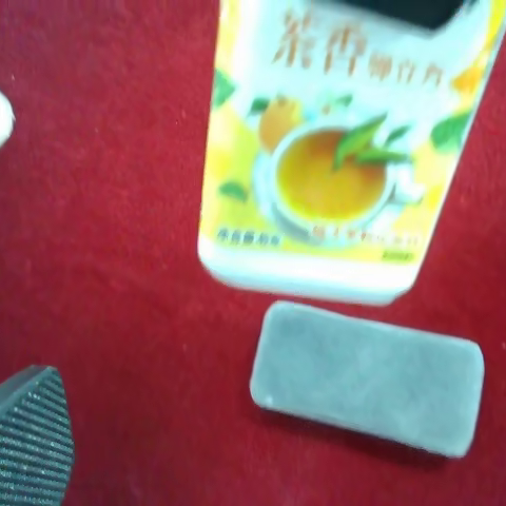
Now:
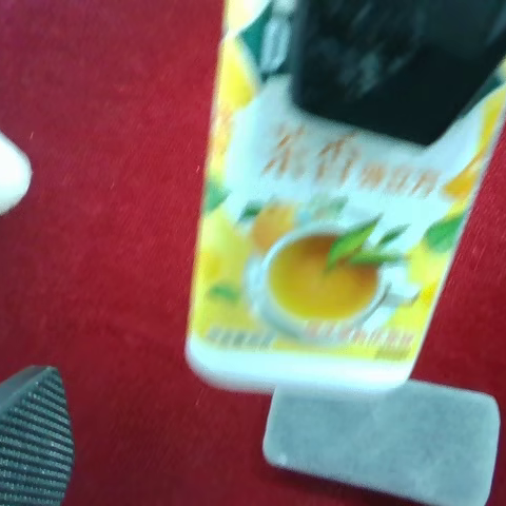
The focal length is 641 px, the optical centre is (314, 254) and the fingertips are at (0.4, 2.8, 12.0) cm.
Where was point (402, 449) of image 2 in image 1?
[387, 392]
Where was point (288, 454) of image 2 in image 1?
[274, 396]
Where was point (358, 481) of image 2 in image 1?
[344, 423]
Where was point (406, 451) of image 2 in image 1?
[391, 395]
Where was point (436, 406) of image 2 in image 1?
[422, 351]
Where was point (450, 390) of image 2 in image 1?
[436, 337]
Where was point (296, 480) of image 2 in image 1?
[283, 420]
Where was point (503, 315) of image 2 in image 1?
[490, 266]
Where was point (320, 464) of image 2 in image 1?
[307, 405]
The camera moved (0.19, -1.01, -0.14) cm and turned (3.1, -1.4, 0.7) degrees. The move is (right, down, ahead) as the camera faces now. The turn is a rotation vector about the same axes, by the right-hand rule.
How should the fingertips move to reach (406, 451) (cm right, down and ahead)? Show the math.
Match in image 1: (391, 395)
Lens distortion: small
Corrected for the turn = (391, 395) rotated by (-3.1, 1.4, -0.7) degrees = (410, 431)
Parallax in y = 431 - 451 = -20 px
Pixels from centre = 431 - 254 = 177 px
Depth = (focal length * move down - pixels from centre * move ahead) / parallax = (641 * (-1.01) - 177 * (-0.14)) / (-20) = (-647.41 - (-24.78)) / (-20) = -622.63 / (-20) = 31.1 cm
Right of the camera = (x - centre x) * depth / focal length = (406 - 314) * 31.1 / 641 = 4.5 cm
Down from the camera = (y - centre y) * depth / focal length = (451 - 254) * 31.1 / 641 = 9.6 cm
From the fingertips = (right, down, depth) - fingertips = (4.5, 9.6, 31.1) - (0.4, 2.8, 12.0) = (4.1, 6.8, 19.1) cm
Between the fingers? no
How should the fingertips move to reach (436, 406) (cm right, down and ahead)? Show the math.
Match in image 1: (422, 351)
Lens distortion: small
Corrected for the turn = (422, 351) rotated by (-3.1, 1.4, -0.7) degrees = (441, 386)
Parallax in y = 386 - 406 = -20 px
Pixels from centre = 386 - 254 = 132 px
Depth = (focal length * move down - pixels from centre * move ahead) / parallax = (641 * (-1.01) - 132 * (-0.14)) / (-20) = (-647.41 - (-18.48)) / (-20) = -628.93 / (-20) = 31.4 cm
Right of the camera = (x - centre x) * depth / focal length = (436 - 314) * 31.4 / 641 = 6.0 cm
Down from the camera = (y - centre y) * depth / focal length = (406 - 254) * 31.4 / 641 = 7.4 cm
From the fingertips = (right, down, depth) - fingertips = (6.0, 7.4, 31.4) - (0.4, 2.8, 12.0) = (5.6, 4.6, 19.4) cm
Between the fingers? no
